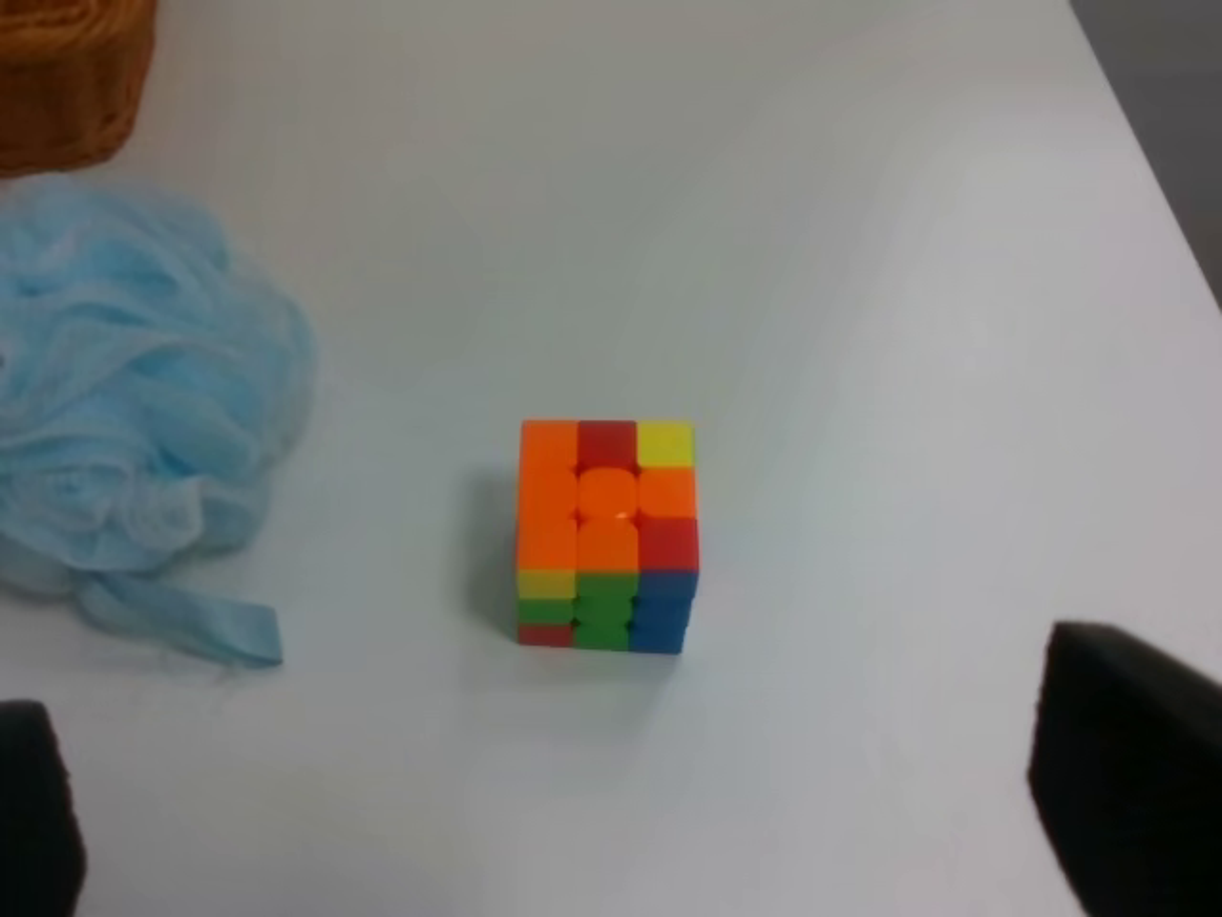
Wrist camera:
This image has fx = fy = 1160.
The side of the image the multicoloured cube at <608, 539> must move toward to reach the basket at <73, 56> is the left.
In this shot, the vertical image direction of the multicoloured cube at <608, 539> with respect to the basket at <73, 56> is down.
